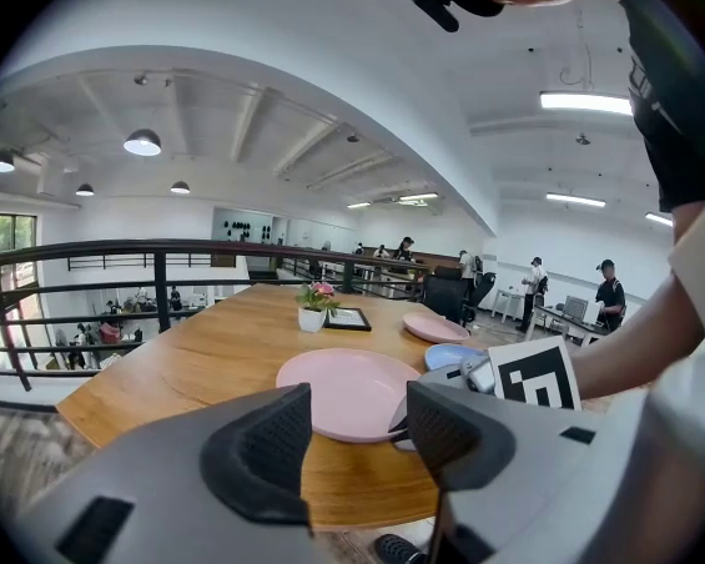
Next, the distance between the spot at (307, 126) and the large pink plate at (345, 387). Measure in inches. Somewhere around 177.2 in.
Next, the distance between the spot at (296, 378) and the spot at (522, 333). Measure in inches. Somewhere around 181.0 in.
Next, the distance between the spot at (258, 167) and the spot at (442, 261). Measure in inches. Somewhere around 236.9 in.
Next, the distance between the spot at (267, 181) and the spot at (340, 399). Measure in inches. Somewhere around 254.2 in.
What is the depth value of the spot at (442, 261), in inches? I'd estimate 196.8 in.
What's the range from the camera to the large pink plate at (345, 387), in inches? Roughly 11.9 in.
